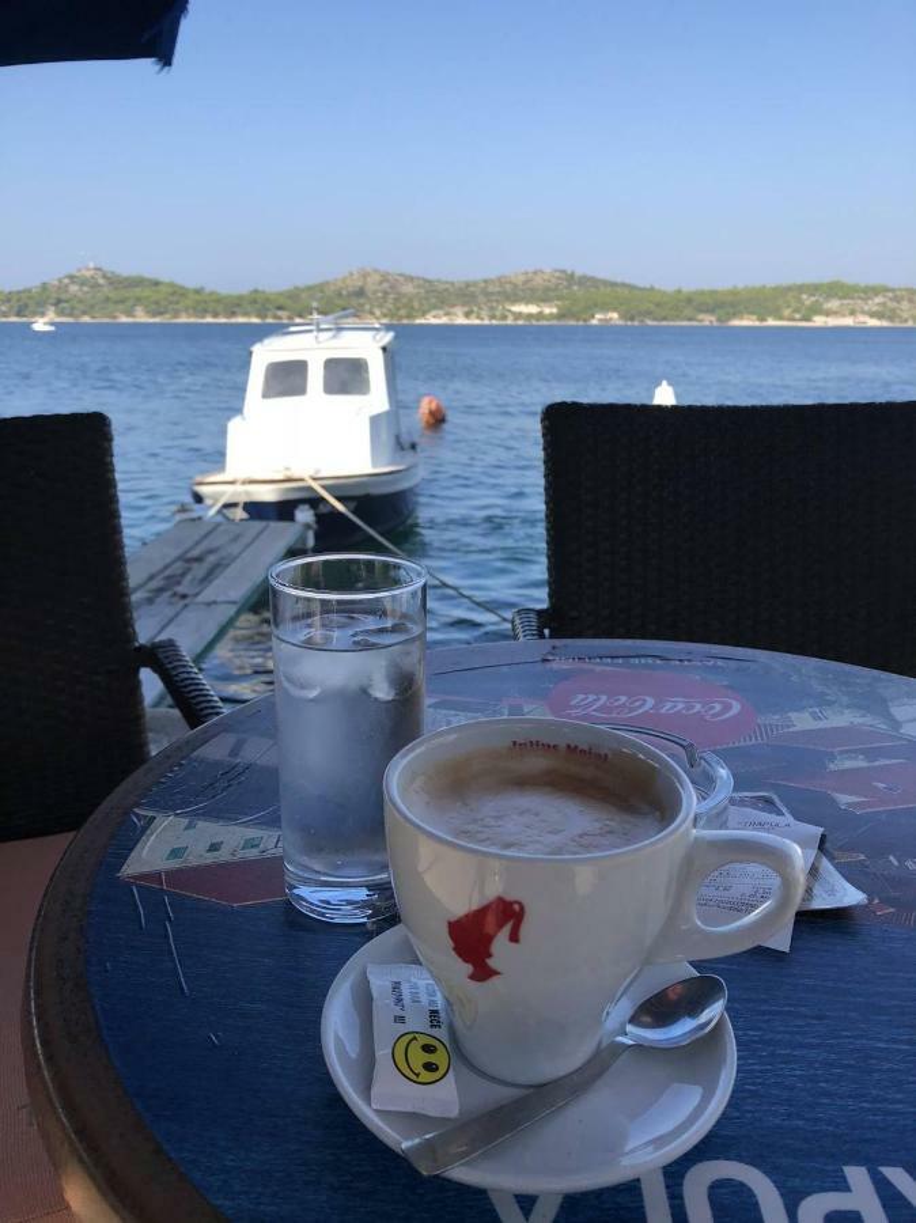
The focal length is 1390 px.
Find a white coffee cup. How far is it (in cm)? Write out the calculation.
Location: (560, 901)
Opposite edges: (401, 917), (801, 869)
Size in the image = √((801 - 401)² + (917 - 869)²) = 403 px
Physical size ≈ 12.5 cm
Distance from the camera = focal length × physical size / size in the image = 1390 × 12.5 / 403 = 43.1 cm
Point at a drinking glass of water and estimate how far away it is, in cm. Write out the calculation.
Location: (343, 719)
Opposite edges: (332, 920), (354, 553)
Size in the image = √((354 - 332)² + (920 - 553)²) = 368 px
Physical size ≈ 14.5 cm
Distance from the camera = focal length × physical size / size in the image = 1390 × 14.5 / 368 = 54.8 cm
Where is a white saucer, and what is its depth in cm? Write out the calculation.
Location: (578, 1129)
Opposite edges: (325, 1052), (712, 1121)
Size in the image = √((712 - 325)² + (1121 - 1052)²) = 393 px
Physical size ≈ 12.3 cm
Distance from the camera = focal length × physical size / size in the image = 1390 × 12.3 / 393 = 43.5 cm
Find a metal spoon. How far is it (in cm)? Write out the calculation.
Location: (518, 1113)
Opposite edges: (417, 1167), (725, 985)
Size in the image = √((725 - 417)² + (1167 - 985)²) = 358 px
Physical size ≈ 11.5 cm
Distance from the camera = focal length × physical size / size in the image = 1390 × 11.5 / 358 = 44.7 cm
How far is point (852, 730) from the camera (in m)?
0.731
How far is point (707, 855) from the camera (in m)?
0.444
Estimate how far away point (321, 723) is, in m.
0.546
